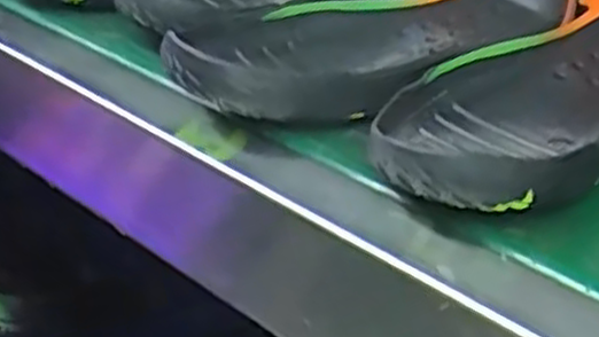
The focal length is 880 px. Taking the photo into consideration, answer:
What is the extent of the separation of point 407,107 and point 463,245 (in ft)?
0.289

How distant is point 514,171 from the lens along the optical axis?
358 millimetres

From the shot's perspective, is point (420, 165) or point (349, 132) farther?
point (349, 132)

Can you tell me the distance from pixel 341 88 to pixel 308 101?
1.9 cm

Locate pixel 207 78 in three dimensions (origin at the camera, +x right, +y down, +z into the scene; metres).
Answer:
(-0.044, -0.043, 0.422)

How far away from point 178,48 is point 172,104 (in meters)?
0.074

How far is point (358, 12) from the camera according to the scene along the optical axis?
0.552 m

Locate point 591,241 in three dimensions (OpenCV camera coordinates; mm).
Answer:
(128, 32, 387)

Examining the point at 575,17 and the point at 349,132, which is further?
the point at 575,17

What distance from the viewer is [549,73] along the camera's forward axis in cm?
49.1

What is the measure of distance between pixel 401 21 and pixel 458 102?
10.8 centimetres

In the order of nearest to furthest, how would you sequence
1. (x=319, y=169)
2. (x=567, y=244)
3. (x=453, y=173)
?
1. (x=453, y=173)
2. (x=567, y=244)
3. (x=319, y=169)

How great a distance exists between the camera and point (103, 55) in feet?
1.794

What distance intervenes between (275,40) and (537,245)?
20.8 centimetres

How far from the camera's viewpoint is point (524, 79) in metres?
0.486

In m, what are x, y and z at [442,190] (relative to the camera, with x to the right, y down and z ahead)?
(0.058, 0.009, 0.357)

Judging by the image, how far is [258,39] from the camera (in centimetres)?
51.2

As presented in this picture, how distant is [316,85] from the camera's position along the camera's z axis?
0.446 m

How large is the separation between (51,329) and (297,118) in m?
0.603

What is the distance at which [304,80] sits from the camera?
442 mm

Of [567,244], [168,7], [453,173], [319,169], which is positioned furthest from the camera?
[168,7]

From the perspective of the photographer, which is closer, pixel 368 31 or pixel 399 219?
pixel 399 219

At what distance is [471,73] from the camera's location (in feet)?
1.578
